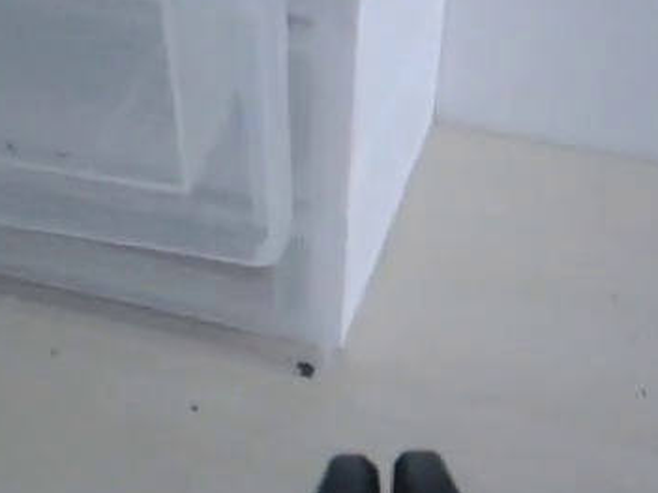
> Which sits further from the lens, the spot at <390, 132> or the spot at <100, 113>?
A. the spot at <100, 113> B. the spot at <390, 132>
B. the spot at <390, 132>
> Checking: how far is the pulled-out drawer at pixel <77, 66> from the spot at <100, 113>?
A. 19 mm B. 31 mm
A. 19 mm
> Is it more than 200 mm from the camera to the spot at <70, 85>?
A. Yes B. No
A. Yes
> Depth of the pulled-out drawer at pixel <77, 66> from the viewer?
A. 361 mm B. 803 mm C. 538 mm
A. 361 mm
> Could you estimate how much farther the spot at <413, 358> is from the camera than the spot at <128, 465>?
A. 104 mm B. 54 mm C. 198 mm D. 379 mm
B. 54 mm
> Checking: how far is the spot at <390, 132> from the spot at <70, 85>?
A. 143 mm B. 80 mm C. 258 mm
A. 143 mm
